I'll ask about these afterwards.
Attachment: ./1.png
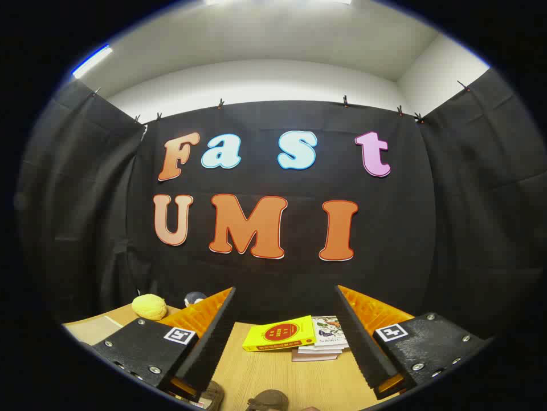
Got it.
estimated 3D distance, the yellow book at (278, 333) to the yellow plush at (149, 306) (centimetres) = 56.0
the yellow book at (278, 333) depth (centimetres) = 50.6
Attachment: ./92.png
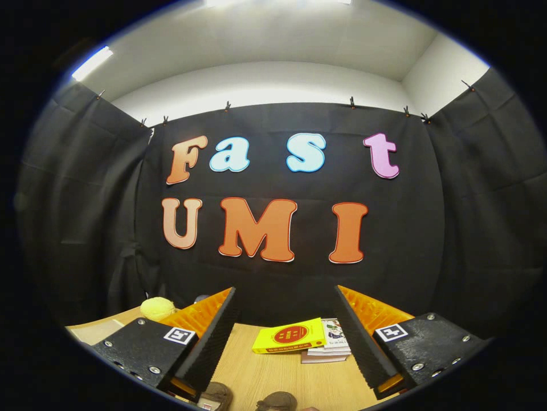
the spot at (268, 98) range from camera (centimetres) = 112.4
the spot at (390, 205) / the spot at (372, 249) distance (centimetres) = 25.4
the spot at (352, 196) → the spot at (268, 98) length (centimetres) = 96.2
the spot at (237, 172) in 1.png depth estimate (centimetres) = 92.4
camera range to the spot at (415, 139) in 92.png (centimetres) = 80.6
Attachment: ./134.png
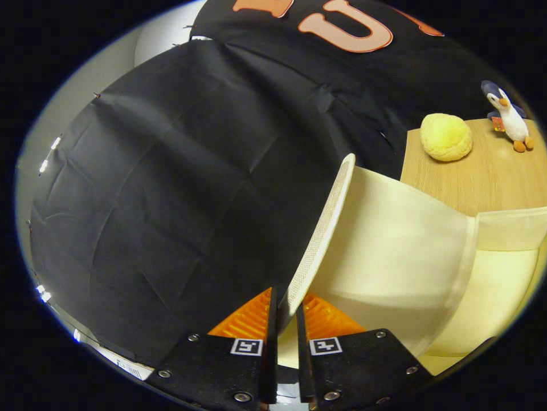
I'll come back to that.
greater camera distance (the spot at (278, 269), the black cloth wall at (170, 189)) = spot at (278, 269)
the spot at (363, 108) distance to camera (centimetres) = 70.8
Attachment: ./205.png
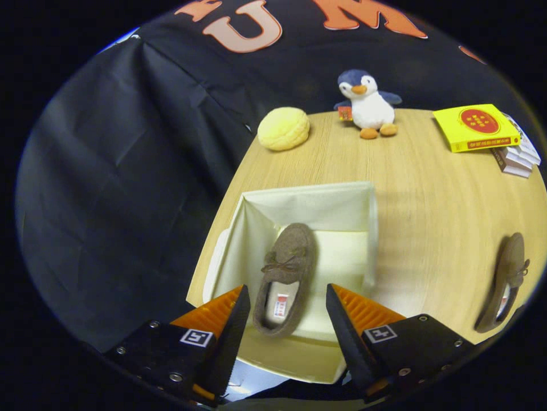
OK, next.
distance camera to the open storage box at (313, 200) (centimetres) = 26.2
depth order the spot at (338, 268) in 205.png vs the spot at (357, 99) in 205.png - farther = spot at (357, 99) in 205.png
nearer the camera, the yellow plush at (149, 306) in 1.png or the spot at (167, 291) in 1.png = yellow plush at (149, 306) in 1.png
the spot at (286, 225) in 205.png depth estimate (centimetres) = 35.6
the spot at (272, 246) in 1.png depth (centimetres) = 82.4
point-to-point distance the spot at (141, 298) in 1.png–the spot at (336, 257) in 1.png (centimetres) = 91.5
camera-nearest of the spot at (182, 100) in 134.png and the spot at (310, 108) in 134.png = spot at (182, 100) in 134.png
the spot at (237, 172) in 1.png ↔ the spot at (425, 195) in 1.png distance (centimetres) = 101.6
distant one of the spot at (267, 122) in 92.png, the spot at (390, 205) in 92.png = spot at (267, 122) in 92.png
